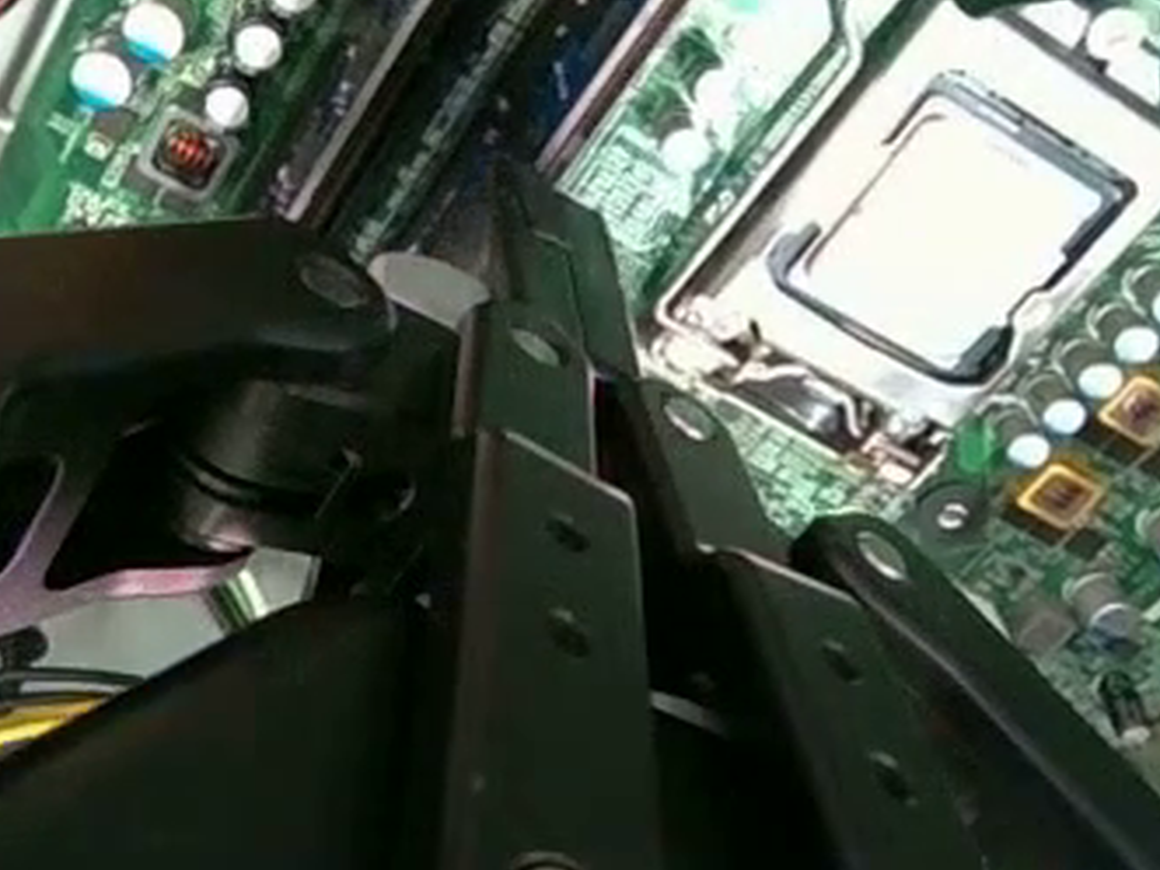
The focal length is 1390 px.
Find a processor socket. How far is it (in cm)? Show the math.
Location: (976, 172)
Edge pixels: (782, 418), (1075, 49)
Apparent span = sqrt((1075 - 782)**2 + (418 - 49)**2) = 471 px
Physical span ~ 6.6 cm
Depth = focal length * physical span / apparent span = 1390 * 6.6 / 471 = 19.5 cm
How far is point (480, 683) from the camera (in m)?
0.077
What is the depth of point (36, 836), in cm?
6.4
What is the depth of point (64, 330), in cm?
9.6
